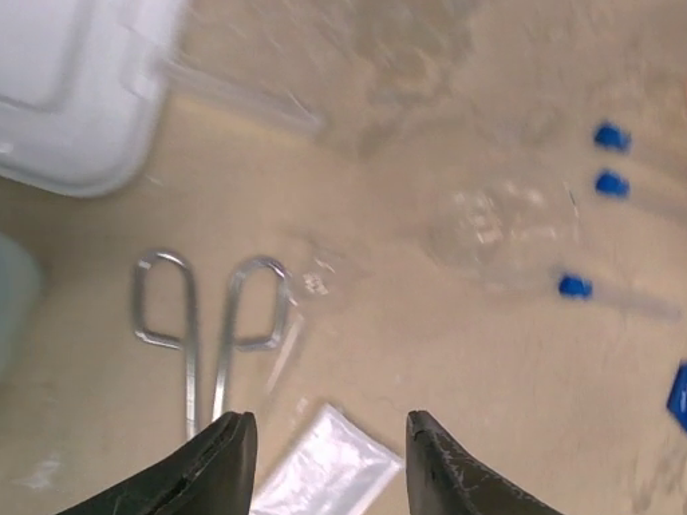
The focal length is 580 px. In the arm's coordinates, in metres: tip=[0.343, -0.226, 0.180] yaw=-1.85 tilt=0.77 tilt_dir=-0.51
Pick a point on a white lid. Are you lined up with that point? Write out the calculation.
White lid: pixel (10, 86)
Going straight down, the gripper lands at: (276, 346)
Gap right in the picture ~ -0.120 m
Gap up in the picture ~ 0.122 m
Picture right, in the arm's axes = (cos(yaw), sin(yaw)) = (cos(-1.85), sin(-1.85)) = (-0.276, -0.961)
Picture up, in the arm's axes = (-sin(yaw), cos(yaw)) = (0.961, -0.276)
Move = gap right * picture right + gap up * picture up = -0.120 * (-0.276, -0.961) + 0.122 * (0.961, -0.276) = (0.150, 0.082) m
New position = tip + move = (0.343, -0.226) + (0.150, 0.082) = (0.493, -0.144) m
Distance to move = sqrt(0.150**2 + 0.082**2) = 0.171 m
Lined up (within 0.02 m)? 0.171 >= 0.02, so no
